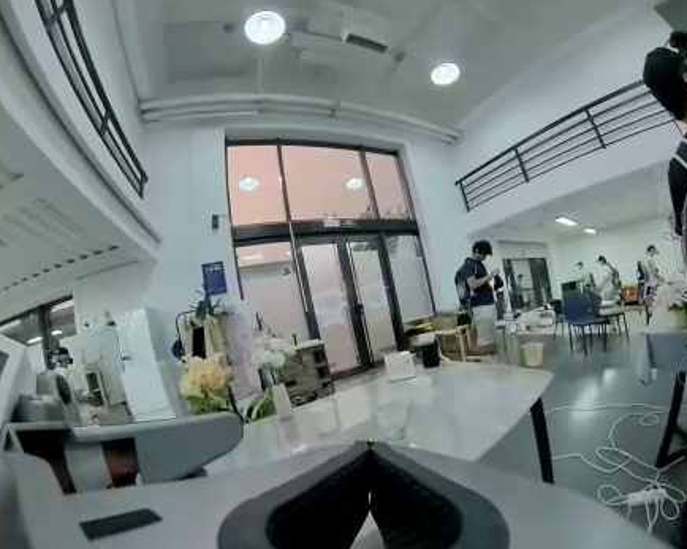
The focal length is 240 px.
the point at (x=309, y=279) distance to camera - 13.1 feet
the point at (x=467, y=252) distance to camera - 16.4 feet
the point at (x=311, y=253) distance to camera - 13.5 feet
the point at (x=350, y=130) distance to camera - 15.4 feet
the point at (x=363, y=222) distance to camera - 14.9 feet
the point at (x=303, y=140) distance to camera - 15.2 feet
